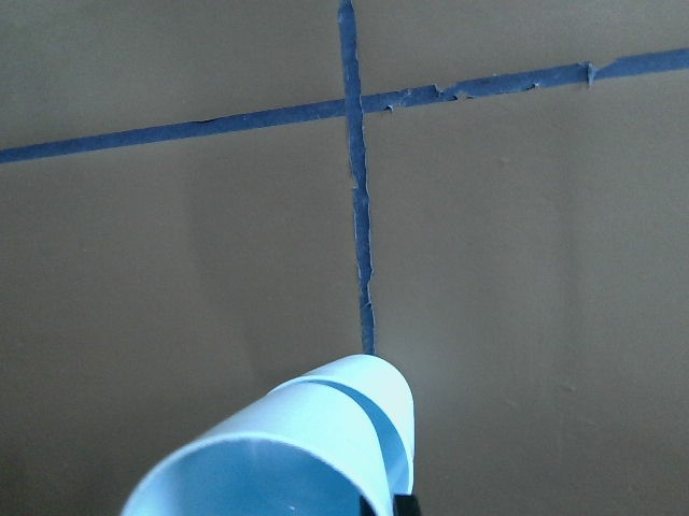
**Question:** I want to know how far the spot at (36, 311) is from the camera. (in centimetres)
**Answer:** About 35.5 cm.

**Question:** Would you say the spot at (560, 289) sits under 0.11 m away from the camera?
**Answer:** No.

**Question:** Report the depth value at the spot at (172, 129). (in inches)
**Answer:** About 12.5 in.

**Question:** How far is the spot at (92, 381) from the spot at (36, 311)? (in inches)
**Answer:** About 2.6 in.

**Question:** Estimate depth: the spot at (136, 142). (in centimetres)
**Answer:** About 32.6 cm.

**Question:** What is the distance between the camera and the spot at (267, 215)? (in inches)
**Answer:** About 12.0 in.

